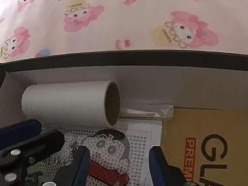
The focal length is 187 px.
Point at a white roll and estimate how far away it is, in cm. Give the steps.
Position in the image: (67, 101)
Endpoints: (71, 82), (71, 125)
Span in the image = 125 - 82 = 43 px
True span ≈ 4.1 cm
Depth = focal length × true span / span in the image = 187 × 4.1 / 43 = 17.8 cm
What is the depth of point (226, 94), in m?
0.153
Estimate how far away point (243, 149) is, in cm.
15.5
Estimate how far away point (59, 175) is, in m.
0.089
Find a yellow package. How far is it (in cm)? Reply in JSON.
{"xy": [215, 137], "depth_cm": 16.9}
